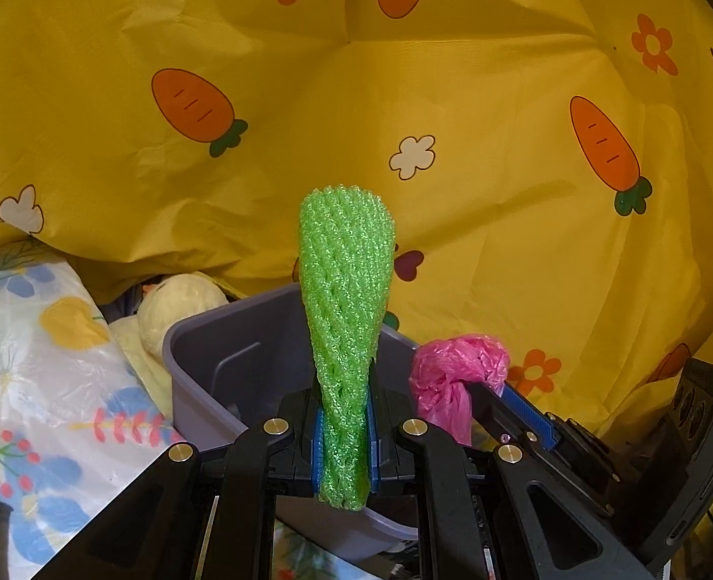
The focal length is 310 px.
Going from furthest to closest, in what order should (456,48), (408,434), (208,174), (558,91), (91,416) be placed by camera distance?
(208,174), (456,48), (558,91), (91,416), (408,434)

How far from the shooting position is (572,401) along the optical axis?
360 millimetres

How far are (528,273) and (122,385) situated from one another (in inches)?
18.48

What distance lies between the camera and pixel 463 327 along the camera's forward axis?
0.432 metres

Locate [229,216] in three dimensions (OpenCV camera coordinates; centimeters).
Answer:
(-20.5, -11.9, 46.2)

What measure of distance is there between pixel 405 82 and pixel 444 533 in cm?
46.4

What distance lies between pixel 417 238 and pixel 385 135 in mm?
151

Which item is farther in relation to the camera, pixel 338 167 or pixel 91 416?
pixel 338 167

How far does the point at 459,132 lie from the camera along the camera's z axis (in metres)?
0.347

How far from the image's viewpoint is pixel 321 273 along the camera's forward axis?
0.347 ft

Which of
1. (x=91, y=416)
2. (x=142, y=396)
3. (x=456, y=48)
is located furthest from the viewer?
(x=456, y=48)

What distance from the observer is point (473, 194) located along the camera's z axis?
36.1 cm

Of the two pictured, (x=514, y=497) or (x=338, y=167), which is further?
(x=338, y=167)

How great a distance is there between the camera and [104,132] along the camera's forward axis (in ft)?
0.756

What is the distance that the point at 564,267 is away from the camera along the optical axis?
0.342m

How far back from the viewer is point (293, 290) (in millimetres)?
346

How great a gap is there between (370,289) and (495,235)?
327 millimetres

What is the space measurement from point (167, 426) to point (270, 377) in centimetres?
19.3

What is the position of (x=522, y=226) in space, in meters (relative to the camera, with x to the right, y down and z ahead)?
(0.216, -0.082, 0.355)

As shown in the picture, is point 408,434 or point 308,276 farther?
point 308,276

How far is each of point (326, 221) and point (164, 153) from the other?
0.351 m

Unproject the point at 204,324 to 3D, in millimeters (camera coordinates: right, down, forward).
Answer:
(-119, 27, 223)

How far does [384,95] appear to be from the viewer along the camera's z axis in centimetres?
37.6
